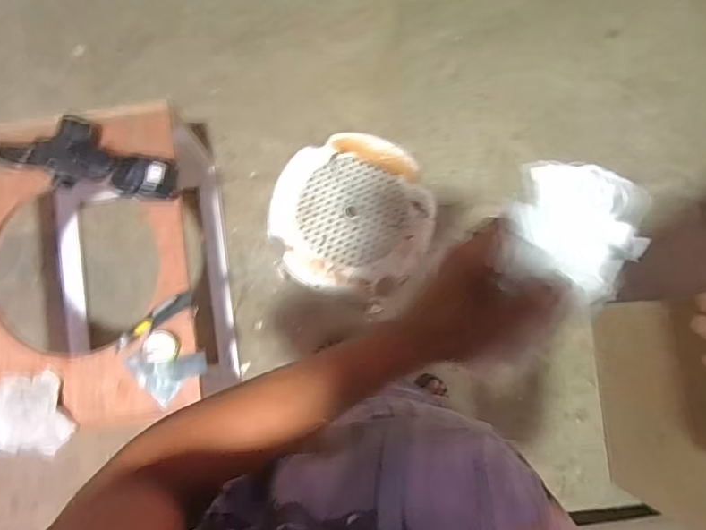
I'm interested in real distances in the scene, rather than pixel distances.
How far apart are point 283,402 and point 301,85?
4.173ft

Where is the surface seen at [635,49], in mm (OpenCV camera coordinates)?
(822, -627, 1498)

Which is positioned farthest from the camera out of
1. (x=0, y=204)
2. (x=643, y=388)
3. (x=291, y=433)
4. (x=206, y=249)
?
(x=206, y=249)

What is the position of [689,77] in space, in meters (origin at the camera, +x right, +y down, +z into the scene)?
(0.953, -0.532, 1.466)

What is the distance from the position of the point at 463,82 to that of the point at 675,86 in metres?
0.589

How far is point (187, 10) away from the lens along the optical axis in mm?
1480

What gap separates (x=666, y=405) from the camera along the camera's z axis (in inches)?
44.02

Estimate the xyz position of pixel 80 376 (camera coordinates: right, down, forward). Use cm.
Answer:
(-53.3, 21.7, 94.8)

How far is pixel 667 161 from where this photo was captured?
148.4 cm

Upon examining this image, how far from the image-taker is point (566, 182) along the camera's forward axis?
344 mm

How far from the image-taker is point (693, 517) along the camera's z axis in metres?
1.111

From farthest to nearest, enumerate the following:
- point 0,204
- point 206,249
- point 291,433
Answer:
point 206,249 > point 0,204 > point 291,433

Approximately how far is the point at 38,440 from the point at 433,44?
1.414m

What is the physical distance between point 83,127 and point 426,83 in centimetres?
96.0

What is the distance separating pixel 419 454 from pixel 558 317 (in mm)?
132

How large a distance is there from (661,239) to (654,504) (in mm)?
768

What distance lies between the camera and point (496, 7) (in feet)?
4.956

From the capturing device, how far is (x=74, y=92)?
1.429 metres

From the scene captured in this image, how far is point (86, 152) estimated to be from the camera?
2.906ft

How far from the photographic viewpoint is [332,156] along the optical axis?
97.3 cm

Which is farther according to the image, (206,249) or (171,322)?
(206,249)

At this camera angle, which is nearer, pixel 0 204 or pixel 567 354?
pixel 0 204

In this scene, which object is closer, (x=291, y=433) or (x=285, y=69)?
(x=291, y=433)
